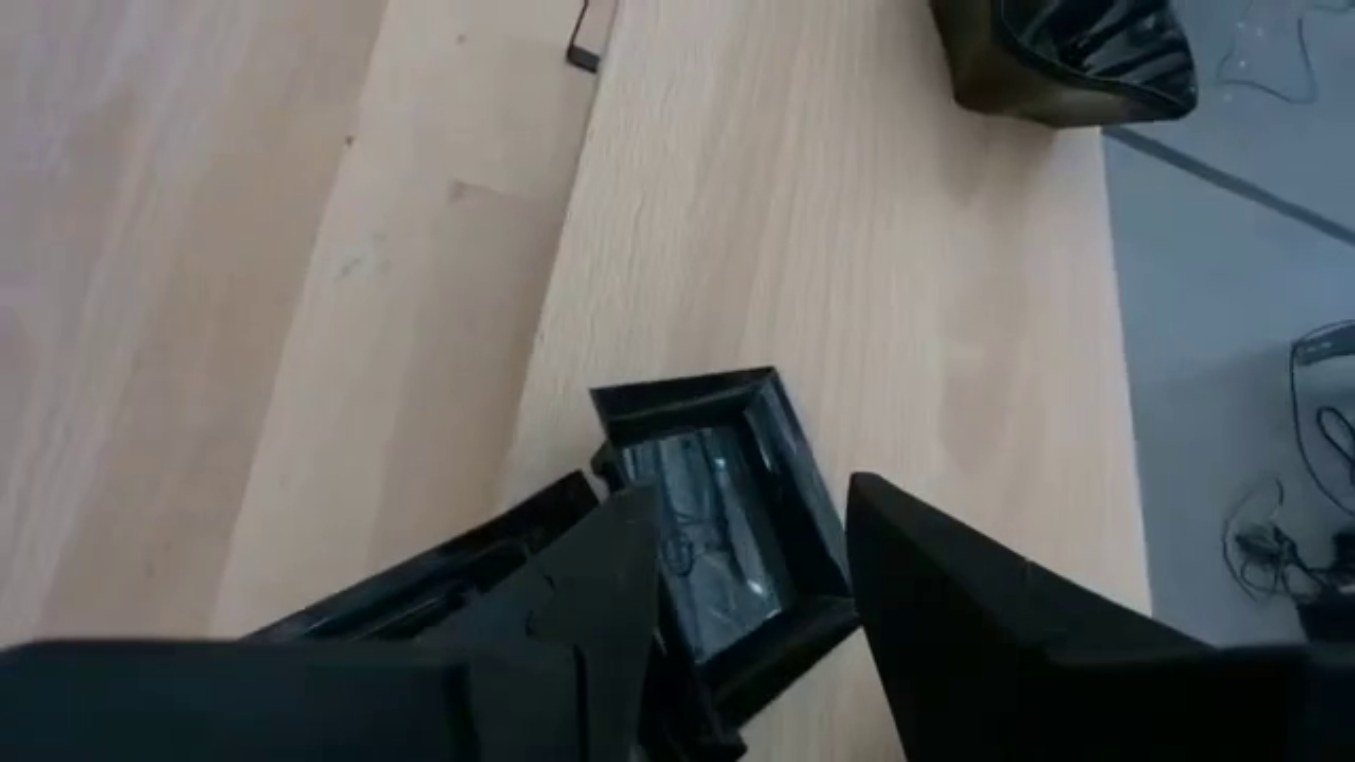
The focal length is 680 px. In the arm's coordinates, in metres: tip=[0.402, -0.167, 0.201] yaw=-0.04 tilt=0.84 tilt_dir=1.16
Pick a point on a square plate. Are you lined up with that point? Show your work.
Square plate: pixel (720, 519)
Spot straight below the gripper: (524, 608)
Error right in the picture: about 0.011 m
Error up in the picture: about 0.004 m
Picture right, in the arm's axes = (cos(yaw), sin(yaw)) = (cos(-0.04), sin(-0.04)) = (0.999, -0.040)
Picture up, in the arm's axes = (-sin(yaw), cos(yaw)) = (0.040, 0.999)
Move = error right * picture right + error up * picture up = 0.011 * (0.999, -0.040) + 0.004 * (0.040, 0.999) = (0.011, 0.004) m
Goal = tip + move = (0.402, -0.167) + (0.011, 0.004) = (0.413, -0.163) m
Length of the move = sqrt(0.011^2 + 0.004^2) = 0.012 m
Lined up (within 0.02 m)? 0.012 < 0.02, so yes
